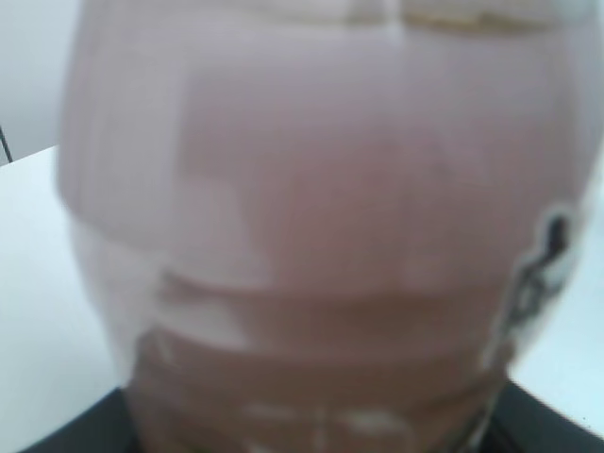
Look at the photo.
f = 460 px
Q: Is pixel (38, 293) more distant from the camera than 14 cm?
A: Yes.
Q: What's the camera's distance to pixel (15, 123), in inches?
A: Approx. 16.2 in.
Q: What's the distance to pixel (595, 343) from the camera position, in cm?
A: Approx. 21.1 cm.
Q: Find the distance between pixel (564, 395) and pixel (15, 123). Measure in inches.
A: Approx. 17.6 in.
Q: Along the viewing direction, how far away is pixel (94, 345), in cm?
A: Approx. 21.6 cm.
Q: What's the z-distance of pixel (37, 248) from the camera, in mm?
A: Approx. 273 mm.
